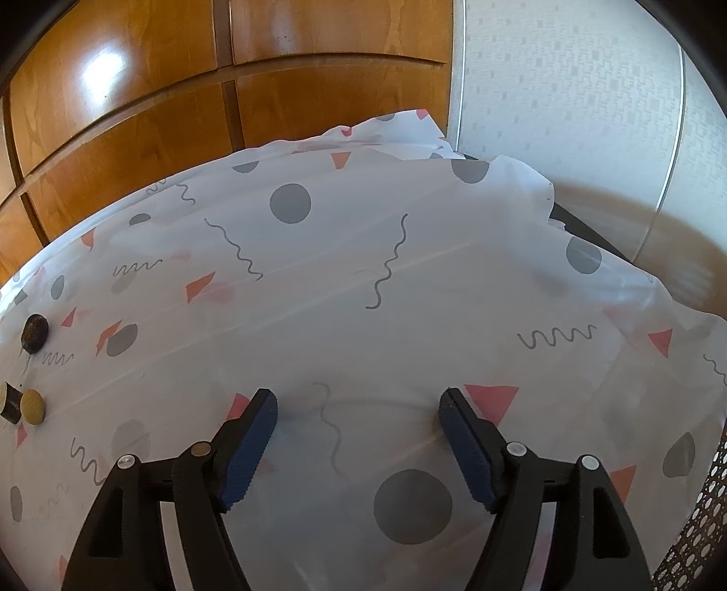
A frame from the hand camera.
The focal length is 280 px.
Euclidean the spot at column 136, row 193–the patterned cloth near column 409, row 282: 40 cm
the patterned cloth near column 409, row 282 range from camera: 17 cm
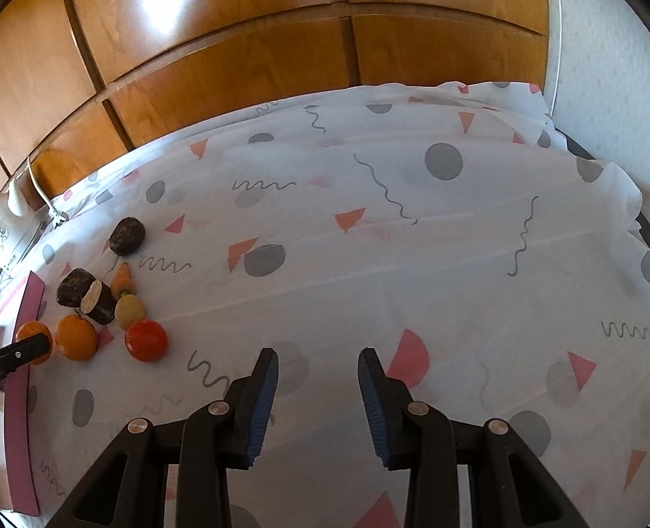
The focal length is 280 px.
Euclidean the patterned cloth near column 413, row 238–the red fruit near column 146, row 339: 19 cm
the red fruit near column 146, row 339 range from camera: 14 cm
